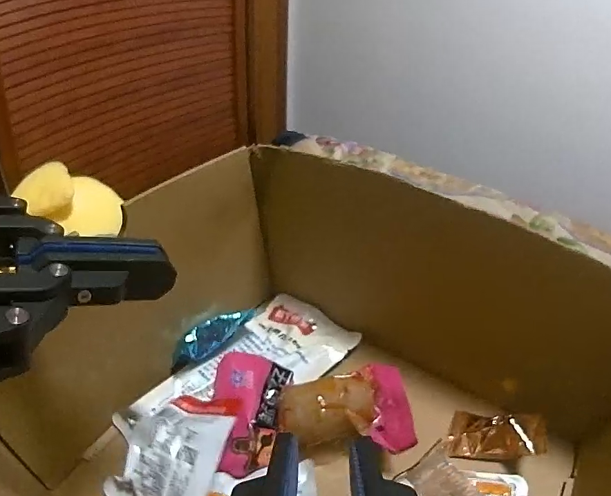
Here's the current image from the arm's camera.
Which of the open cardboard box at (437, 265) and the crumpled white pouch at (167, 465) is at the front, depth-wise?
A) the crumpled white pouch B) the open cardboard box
A) the crumpled white pouch
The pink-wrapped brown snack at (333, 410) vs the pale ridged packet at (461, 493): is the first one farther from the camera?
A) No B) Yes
B) Yes
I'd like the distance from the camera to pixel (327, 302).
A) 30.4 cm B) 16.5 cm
A) 30.4 cm
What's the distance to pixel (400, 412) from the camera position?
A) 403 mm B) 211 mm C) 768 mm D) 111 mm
B) 211 mm
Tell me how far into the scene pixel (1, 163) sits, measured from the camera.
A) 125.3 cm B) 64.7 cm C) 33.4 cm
B) 64.7 cm
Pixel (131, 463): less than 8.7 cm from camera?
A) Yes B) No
B) No
